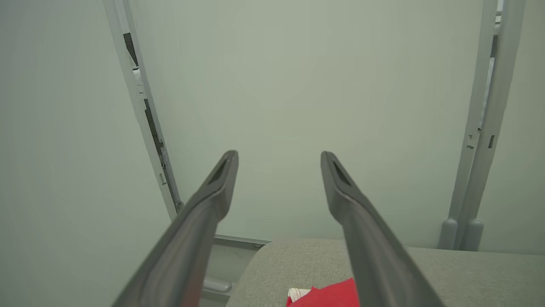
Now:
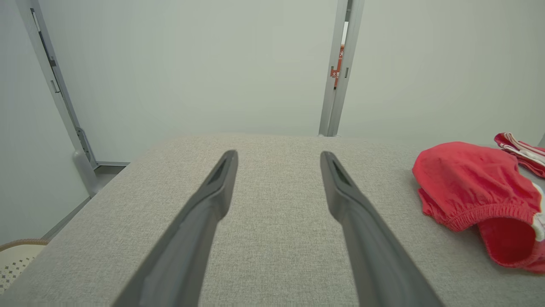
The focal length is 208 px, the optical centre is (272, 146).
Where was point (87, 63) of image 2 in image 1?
[188, 143]
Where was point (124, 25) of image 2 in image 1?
[222, 108]
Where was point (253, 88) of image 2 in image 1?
[358, 165]
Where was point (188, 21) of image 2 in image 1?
[286, 100]
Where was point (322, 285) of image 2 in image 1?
out of view
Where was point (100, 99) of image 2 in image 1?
[197, 174]
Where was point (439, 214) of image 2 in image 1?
out of view
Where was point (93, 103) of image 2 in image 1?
[190, 178]
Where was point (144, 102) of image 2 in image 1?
[237, 178]
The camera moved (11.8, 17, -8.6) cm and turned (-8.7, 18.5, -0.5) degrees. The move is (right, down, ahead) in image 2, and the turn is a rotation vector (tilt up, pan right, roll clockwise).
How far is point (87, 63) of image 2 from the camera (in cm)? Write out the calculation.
Match in image 1: (188, 143)
Lens distortion: too large to triangulate
Estimated depth ≈ 70.6 cm
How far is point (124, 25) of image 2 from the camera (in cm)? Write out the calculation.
Match in image 1: (222, 108)
Lens distortion: too large to triangulate
Estimated depth ≈ 65.4 cm
